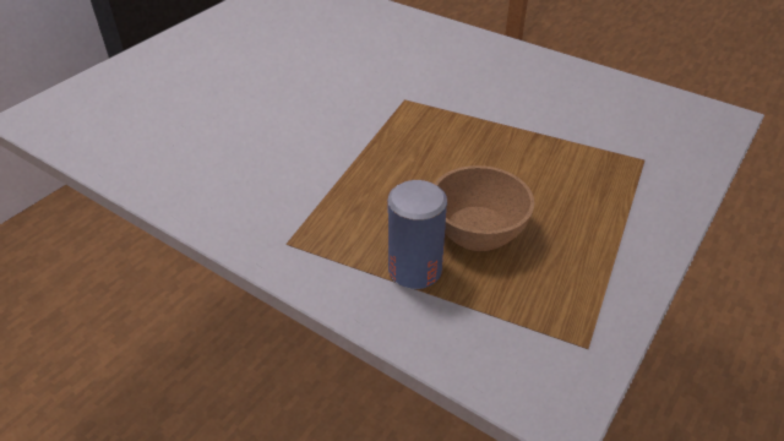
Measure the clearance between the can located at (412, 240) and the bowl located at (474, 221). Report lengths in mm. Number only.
13
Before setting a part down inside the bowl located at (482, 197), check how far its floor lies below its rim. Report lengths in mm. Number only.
50
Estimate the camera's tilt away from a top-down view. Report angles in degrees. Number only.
47
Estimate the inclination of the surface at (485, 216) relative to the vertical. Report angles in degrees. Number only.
90
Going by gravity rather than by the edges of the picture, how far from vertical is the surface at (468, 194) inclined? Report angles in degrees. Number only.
30
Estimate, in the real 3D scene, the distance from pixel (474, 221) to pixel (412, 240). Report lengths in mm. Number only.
162
